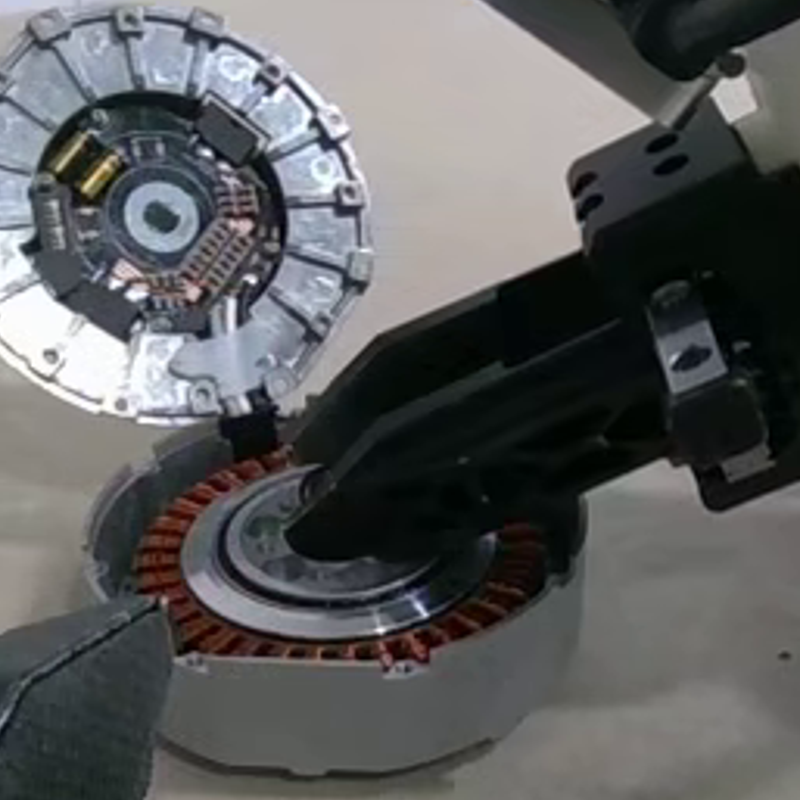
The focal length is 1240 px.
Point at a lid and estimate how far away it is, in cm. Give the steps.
Pixel: (150, 194)
Endpoints: (34, 381), (257, 47)
Apparent size = √((257 − 34)² + (381 − 47)²) = 402 px
True size ≈ 8.3 cm
Depth = focal length × true size / apparent size = 1240 × 8.3 / 402 = 25.6 cm
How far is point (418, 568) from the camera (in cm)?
21.7
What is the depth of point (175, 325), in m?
0.254
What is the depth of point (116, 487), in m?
0.238
